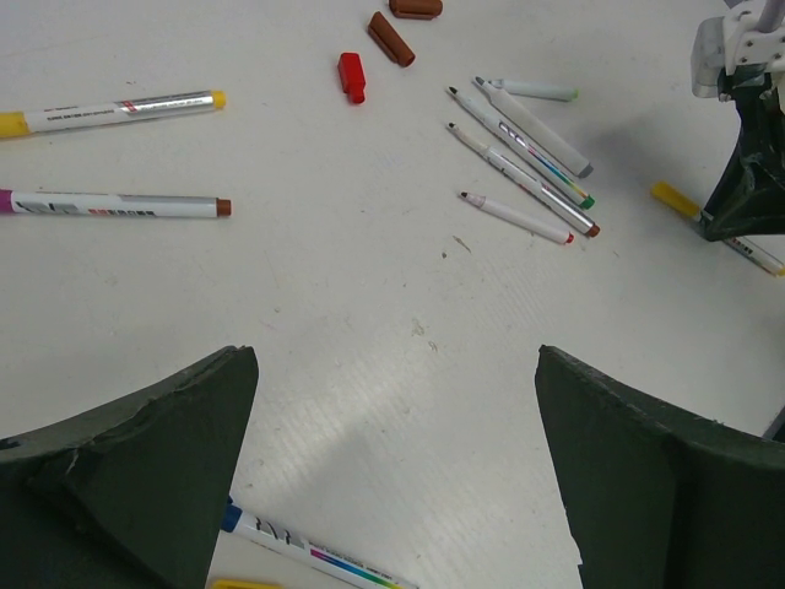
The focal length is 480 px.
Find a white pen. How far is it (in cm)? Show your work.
Pixel: (541, 190)
Edges: (451, 122), (597, 234)
Apparent span = √((597 - 451)² + (234 - 122)²) = 184 px
Actual span ≈ 13.1 cm
Depth = focal length · actual span / apparent span = 480 · 13.1 / 184 = 34.2 cm
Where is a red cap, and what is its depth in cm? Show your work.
Pixel: (350, 66)
Edges: (347, 53), (357, 103)
Apparent span = √((357 - 347)² + (103 - 53)²) = 51 px
Actual span ≈ 3.4 cm
Depth = focal length · actual span / apparent span = 480 · 3.4 / 51 = 32.0 cm
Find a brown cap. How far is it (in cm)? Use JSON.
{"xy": [383, 33], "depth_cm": 33.6}
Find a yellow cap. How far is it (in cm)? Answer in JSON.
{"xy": [12, 122], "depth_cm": 23.6}
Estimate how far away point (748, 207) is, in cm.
34.2
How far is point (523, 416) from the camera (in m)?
0.287
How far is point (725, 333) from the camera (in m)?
0.366
